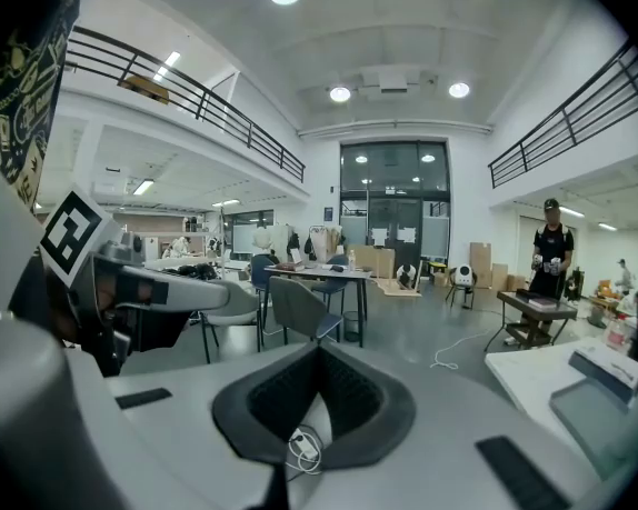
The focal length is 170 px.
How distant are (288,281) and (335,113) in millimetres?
6097

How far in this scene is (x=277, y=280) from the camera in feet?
3.642

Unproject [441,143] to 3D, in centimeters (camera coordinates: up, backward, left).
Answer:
(370.1, -425.4, -400.4)

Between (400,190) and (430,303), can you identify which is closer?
(430,303)

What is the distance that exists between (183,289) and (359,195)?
5792mm

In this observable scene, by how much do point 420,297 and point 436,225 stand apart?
109.12 inches

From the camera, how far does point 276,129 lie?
4060mm

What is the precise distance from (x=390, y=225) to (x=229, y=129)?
16.200ft

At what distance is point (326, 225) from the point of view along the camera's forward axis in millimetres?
5464

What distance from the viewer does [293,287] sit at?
3.390 ft

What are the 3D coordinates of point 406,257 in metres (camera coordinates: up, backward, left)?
(-0.051, -4.941, -2.737)

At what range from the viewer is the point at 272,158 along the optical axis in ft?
13.163

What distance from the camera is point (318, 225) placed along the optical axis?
5.548m

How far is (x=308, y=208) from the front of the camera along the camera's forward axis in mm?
5648

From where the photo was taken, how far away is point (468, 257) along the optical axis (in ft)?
12.973

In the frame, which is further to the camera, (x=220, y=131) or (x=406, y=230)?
(x=406, y=230)

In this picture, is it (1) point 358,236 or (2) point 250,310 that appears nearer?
(2) point 250,310

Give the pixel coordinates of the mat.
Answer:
(601, 410)
